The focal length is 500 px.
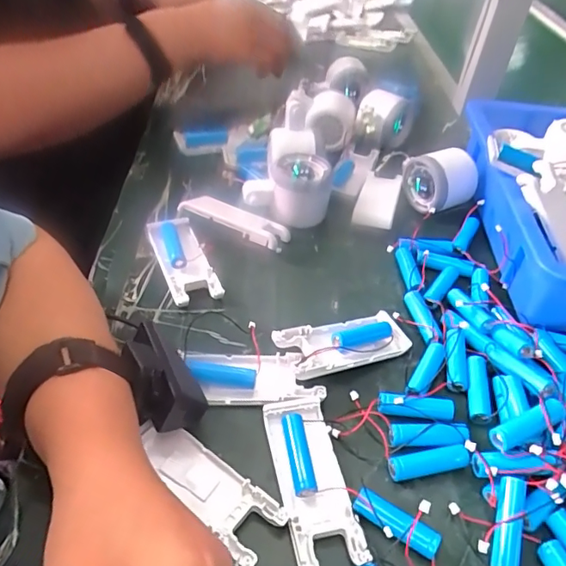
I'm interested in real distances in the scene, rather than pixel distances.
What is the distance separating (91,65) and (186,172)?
6.32 inches

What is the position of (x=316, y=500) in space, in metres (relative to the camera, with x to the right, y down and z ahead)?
(0.020, 0.130, 0.298)

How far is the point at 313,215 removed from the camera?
47.7 cm

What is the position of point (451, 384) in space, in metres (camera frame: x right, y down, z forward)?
(0.121, 0.073, 0.360)

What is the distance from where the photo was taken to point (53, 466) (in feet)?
0.740

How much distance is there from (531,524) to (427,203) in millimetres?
307

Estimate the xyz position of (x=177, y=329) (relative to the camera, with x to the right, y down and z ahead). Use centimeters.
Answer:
(-8.2, 3.6, 39.0)

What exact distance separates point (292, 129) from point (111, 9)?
20.10 inches

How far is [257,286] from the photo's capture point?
431 mm

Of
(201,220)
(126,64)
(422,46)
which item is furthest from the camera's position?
(422,46)

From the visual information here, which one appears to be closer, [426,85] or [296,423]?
[296,423]

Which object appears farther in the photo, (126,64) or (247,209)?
(126,64)

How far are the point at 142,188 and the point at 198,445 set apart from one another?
1.010 feet

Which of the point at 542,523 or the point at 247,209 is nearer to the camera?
the point at 542,523

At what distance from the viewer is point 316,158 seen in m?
0.488

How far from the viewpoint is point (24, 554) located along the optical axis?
0.883ft

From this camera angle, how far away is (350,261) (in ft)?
1.502

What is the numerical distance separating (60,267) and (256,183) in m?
0.206

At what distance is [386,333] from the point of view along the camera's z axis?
386mm

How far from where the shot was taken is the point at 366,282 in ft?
1.441

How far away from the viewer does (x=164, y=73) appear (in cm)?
58.2

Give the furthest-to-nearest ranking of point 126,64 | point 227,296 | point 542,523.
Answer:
point 126,64 → point 227,296 → point 542,523

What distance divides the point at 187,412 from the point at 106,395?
53 mm
